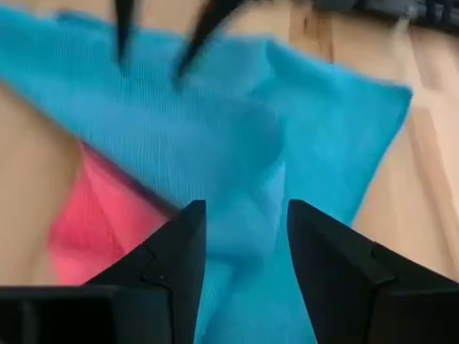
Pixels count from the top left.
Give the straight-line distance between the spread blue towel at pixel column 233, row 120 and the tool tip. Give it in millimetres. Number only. 144
